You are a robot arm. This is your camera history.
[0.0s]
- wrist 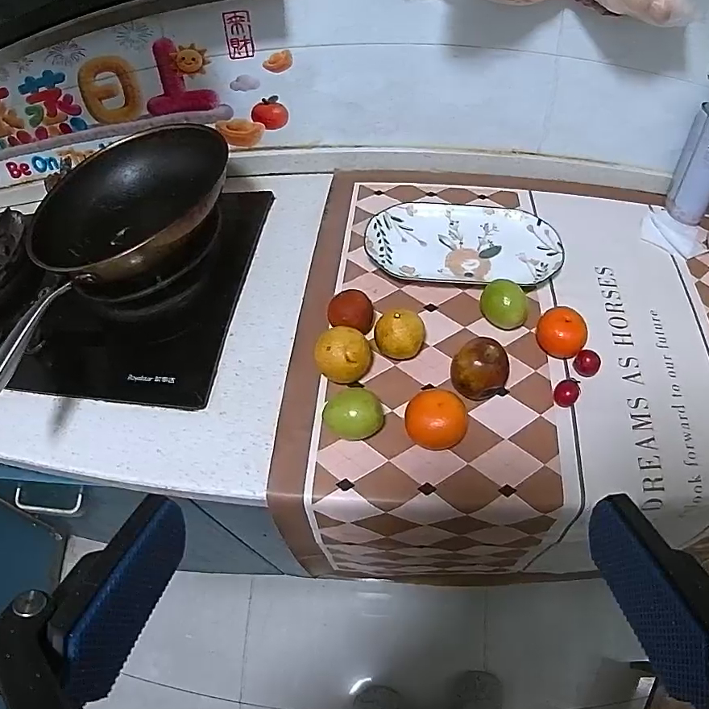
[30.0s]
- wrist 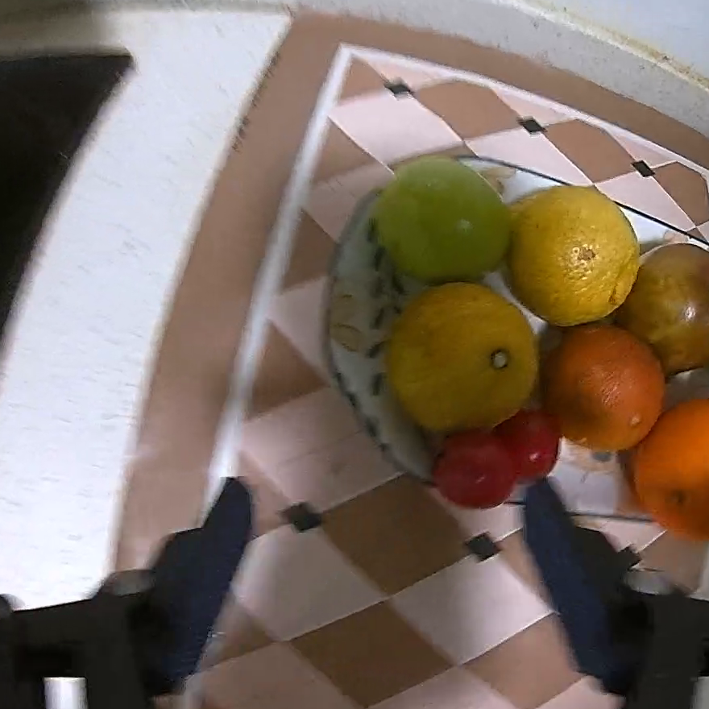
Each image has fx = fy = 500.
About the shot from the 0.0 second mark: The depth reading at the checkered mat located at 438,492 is 19.5 inches.
